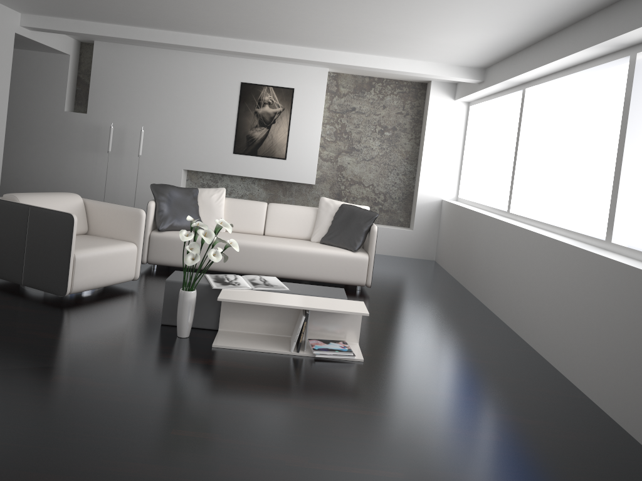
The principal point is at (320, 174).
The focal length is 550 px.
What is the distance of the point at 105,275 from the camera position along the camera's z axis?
169 inches

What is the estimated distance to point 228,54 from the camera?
7505mm

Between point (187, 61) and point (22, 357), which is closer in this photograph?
point (22, 357)

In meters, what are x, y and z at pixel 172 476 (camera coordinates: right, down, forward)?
(-0.57, 1.15, 2.11)

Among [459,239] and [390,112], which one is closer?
[459,239]

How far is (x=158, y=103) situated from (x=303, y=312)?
4.97 meters

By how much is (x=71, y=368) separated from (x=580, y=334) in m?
3.07

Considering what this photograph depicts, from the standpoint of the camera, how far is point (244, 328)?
149 inches

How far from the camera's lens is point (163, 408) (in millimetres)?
2625

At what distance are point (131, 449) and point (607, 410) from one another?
2595mm

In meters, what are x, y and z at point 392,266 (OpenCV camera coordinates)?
(0.90, 1.16, 6.96)

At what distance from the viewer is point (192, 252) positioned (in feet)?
11.3

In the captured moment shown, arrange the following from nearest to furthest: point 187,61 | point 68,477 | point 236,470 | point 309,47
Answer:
point 68,477, point 236,470, point 309,47, point 187,61

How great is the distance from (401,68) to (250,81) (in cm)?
231

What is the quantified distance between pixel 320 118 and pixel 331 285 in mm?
2860

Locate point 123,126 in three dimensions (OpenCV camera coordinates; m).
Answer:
(-2.75, -0.67, 7.67)

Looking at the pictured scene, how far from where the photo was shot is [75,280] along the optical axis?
159 inches

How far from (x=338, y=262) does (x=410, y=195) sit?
2951 mm

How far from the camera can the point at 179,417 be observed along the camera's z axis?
8.40 feet

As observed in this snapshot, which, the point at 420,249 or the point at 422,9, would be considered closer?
the point at 422,9

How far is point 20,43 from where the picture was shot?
7.06m

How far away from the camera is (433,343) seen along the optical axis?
408 cm

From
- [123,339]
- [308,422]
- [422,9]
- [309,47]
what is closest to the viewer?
[308,422]
